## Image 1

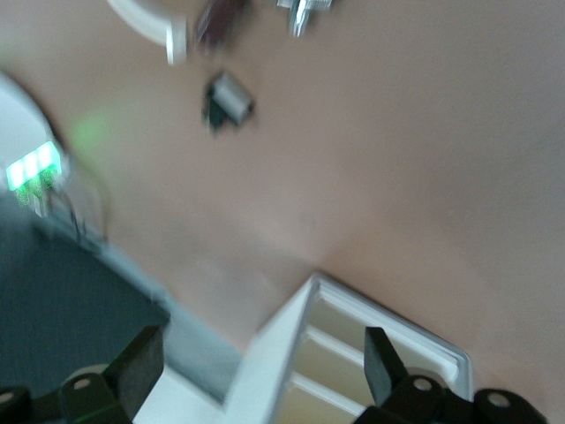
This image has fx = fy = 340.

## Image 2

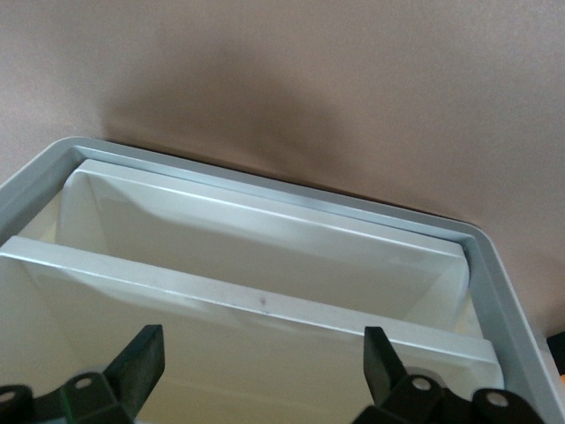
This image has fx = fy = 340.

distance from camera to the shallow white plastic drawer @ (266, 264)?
0.249 m
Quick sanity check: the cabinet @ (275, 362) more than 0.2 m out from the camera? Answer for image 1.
Yes
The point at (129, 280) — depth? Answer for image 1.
0.840 m
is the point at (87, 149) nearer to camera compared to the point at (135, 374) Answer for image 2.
No
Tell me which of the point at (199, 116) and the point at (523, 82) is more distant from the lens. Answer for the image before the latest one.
The point at (199, 116)
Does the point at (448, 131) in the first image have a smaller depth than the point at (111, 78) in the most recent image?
No
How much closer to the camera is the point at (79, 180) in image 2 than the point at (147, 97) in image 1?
0.211 m
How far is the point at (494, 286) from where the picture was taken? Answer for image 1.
0.420 m
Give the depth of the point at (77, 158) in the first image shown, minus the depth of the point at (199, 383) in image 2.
0.329 m
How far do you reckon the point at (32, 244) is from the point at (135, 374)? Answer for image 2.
0.093 m
